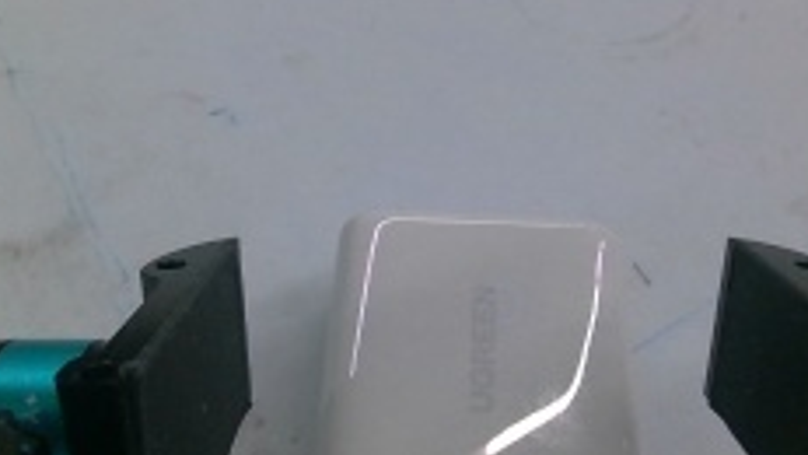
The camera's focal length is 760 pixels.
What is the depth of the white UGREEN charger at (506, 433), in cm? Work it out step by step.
Physical size ~ 4.4 cm
Edges: (321, 426), (636, 439)
Size in pixels = sqrt((636 - 321)**2 + (439 - 426)**2) = 315 px
Distance = focal length * physical size / size in pixels = 760 * 4.4 / 315 = 10.6 cm
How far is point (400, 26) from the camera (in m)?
0.184
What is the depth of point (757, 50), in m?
0.181
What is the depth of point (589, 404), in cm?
10.8
